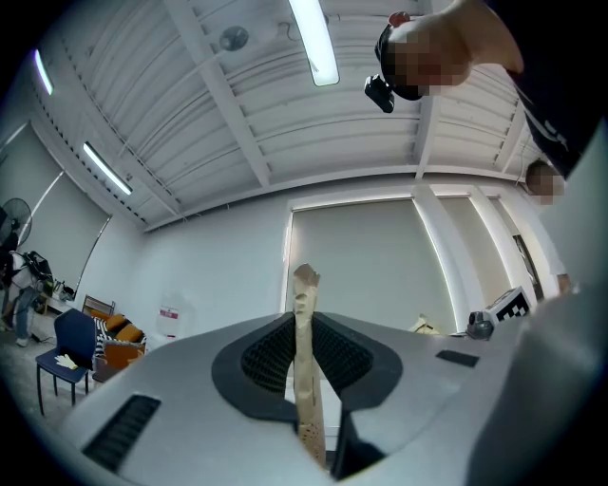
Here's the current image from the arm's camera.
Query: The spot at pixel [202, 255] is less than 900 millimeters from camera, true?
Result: No
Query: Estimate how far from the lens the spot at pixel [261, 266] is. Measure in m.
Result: 1.431 meters
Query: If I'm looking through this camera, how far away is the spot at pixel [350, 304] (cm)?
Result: 122.2 centimeters
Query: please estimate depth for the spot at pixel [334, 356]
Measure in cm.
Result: 7.4 centimeters
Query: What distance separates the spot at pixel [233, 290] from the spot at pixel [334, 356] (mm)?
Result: 1541 millimeters
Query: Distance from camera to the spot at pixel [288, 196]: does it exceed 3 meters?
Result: No
